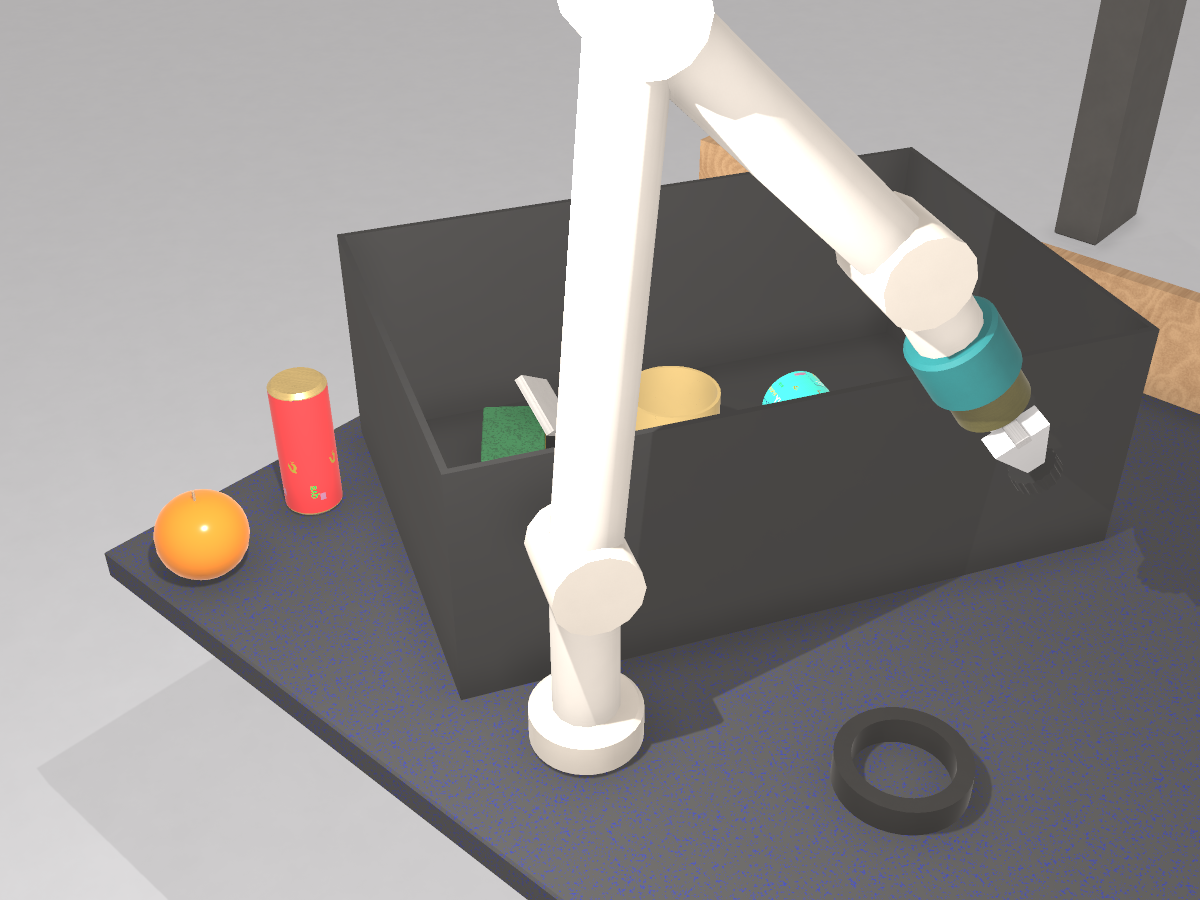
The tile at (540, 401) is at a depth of 1.33 m.
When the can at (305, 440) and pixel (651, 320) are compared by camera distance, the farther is pixel (651, 320).
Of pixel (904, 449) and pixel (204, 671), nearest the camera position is pixel (904, 449).
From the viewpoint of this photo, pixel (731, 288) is 1.45 m away.
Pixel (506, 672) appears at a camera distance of 1.09 m.
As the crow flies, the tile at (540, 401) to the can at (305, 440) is 0.23 m.
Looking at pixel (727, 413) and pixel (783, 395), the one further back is pixel (783, 395).
